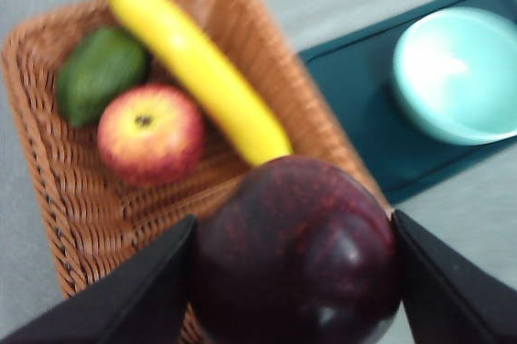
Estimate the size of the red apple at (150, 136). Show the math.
Physical span ≈ 6.7 cm
Opposite edges: (141, 86), (159, 183)
Apparent span = √((159 − 141)² + (183 − 86)²) = 99 px
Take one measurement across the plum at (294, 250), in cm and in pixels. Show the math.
Physical span ≈ 5.0 cm
Opposite edges: (192, 250), (394, 250)
Apparent span = 394 − 192 = 202 px
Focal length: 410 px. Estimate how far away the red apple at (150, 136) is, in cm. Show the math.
Depth = focal length × physical span ÷ apparent span = 410 × 6.7 ÷ 99 = 27.7 cm
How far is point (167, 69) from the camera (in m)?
0.327
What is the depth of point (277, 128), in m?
0.308
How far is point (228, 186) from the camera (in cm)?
32.5
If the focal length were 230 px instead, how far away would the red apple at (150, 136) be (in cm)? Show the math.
Depth = focal length × physical span ÷ apparent span = 230 × 6.7 ÷ 99 = 15.6 cm
